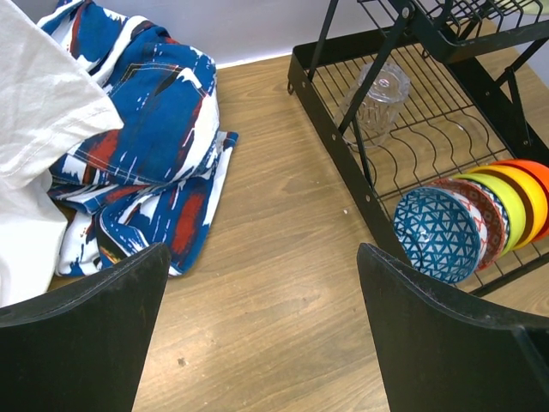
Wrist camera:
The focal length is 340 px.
How far is the bowl near (x=435, y=227) displaced sideways from the gripper fingers? No need to be exact.

Right: 20 cm

Compute the distance along the gripper's forward axis from the finger tips to the bowl near (x=435, y=227). No need to be exact.

16 cm

